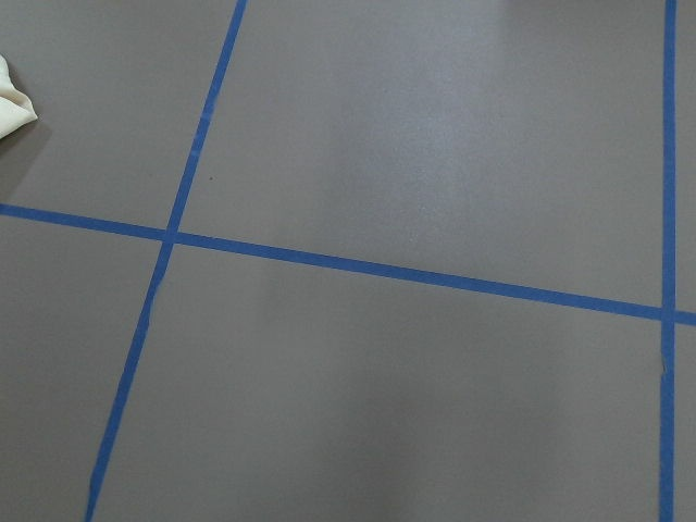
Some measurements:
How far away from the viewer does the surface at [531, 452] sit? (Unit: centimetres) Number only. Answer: 36.0
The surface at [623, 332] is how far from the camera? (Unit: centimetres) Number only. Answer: 38.2
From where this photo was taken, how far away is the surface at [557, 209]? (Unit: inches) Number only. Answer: 16.2
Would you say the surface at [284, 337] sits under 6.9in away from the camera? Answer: No
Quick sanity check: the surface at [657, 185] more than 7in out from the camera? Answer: Yes
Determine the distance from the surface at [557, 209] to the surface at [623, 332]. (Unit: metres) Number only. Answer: 0.108
